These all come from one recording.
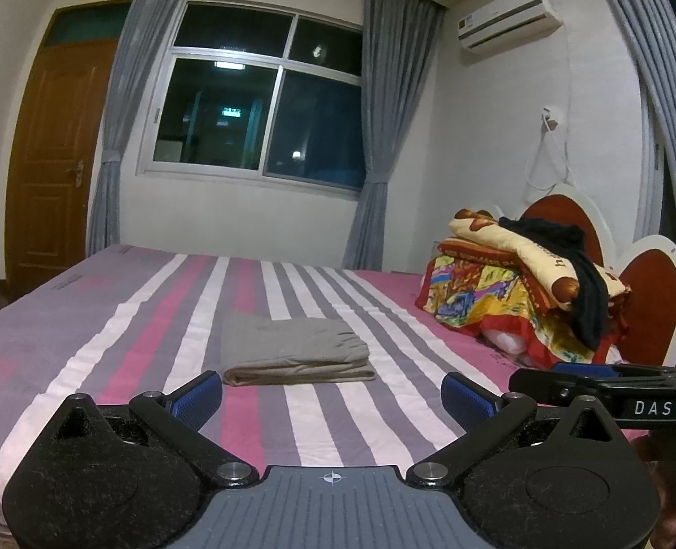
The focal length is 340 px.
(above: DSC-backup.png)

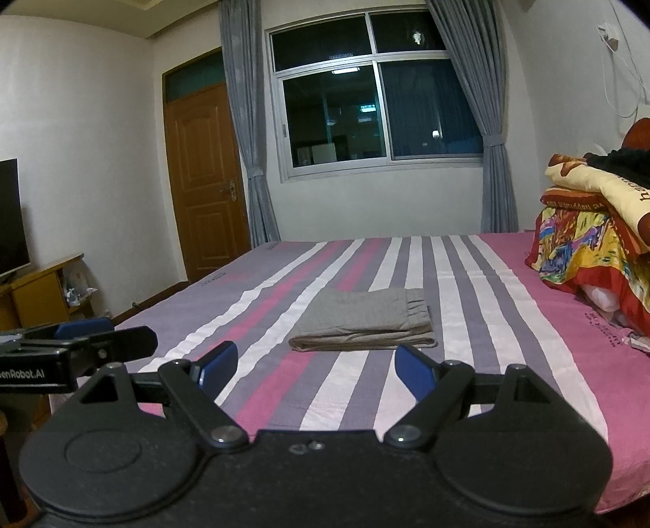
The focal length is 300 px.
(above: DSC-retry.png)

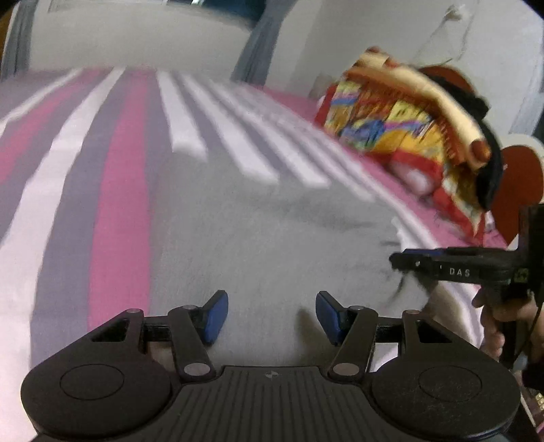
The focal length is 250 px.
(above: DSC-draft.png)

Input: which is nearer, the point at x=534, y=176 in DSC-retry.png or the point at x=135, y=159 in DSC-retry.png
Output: point at x=534, y=176 in DSC-retry.png
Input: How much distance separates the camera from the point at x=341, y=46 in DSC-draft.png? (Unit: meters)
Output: 1.44
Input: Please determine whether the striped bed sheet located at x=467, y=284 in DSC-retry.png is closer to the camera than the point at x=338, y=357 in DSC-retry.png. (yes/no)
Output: no
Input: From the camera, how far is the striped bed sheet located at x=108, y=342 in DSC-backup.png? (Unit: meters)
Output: 0.55
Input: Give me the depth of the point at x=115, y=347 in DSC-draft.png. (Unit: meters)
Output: 0.06
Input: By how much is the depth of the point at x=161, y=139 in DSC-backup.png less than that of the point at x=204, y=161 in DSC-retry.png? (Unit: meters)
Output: 0.49
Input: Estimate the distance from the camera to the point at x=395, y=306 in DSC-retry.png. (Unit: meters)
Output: 0.65
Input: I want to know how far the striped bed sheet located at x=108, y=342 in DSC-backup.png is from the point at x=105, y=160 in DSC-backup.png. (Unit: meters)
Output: 1.75
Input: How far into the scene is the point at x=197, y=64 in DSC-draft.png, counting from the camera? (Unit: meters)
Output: 1.51
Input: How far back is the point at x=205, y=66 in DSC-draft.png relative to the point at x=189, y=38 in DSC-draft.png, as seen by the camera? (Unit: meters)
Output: 0.22
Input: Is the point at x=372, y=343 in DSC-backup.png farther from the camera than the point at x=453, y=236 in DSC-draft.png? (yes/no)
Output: yes
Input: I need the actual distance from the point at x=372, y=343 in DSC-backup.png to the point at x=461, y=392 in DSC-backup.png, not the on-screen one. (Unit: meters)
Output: 0.71
